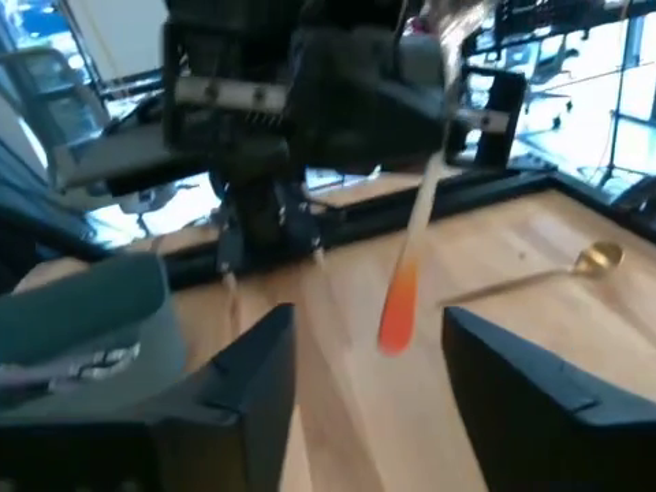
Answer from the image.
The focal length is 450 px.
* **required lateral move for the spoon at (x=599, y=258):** Right
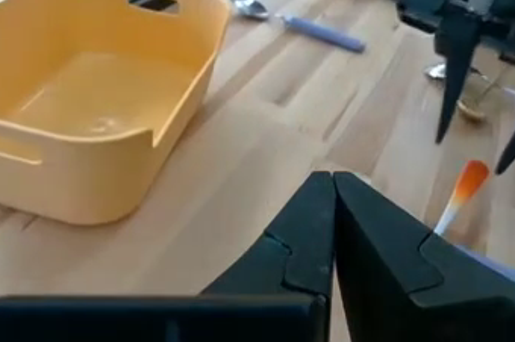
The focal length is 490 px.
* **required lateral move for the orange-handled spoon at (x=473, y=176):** Right
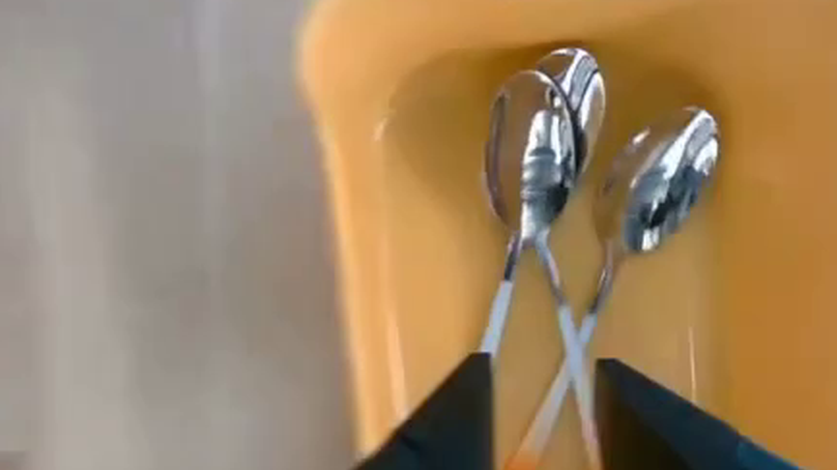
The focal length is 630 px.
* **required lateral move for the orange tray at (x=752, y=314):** Right
